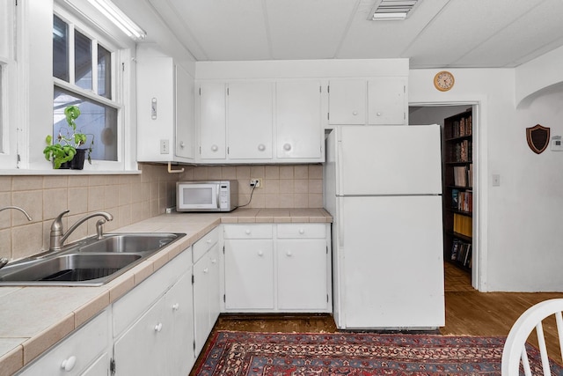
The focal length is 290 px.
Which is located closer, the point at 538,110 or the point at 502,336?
the point at 502,336

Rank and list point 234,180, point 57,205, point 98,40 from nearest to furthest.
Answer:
point 57,205
point 98,40
point 234,180

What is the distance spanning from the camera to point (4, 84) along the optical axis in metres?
1.26

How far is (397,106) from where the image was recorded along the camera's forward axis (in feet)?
8.64

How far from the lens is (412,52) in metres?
2.53

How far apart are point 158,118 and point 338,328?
2.13 metres

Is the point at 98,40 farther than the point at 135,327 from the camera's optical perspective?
Yes

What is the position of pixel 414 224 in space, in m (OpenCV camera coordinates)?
(0.99, 0.27, 2.17)

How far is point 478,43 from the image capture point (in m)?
2.39

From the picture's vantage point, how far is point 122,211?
2.02 meters

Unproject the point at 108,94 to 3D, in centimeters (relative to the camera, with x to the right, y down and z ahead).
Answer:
(-121, -65, 204)

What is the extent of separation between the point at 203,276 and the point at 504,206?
2961 millimetres

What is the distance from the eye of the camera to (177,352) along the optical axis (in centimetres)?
148

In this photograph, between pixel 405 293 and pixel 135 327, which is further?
pixel 405 293

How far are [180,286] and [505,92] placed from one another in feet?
11.3

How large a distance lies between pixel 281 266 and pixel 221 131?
1.32 meters

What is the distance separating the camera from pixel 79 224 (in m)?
1.51

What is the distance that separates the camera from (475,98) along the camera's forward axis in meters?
2.93

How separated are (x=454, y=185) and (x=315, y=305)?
2.91 meters

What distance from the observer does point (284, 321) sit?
2.42 m

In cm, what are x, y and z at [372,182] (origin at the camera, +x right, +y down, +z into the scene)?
(67, -4, 215)

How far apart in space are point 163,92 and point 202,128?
528 millimetres

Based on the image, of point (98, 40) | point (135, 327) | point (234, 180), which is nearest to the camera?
point (135, 327)
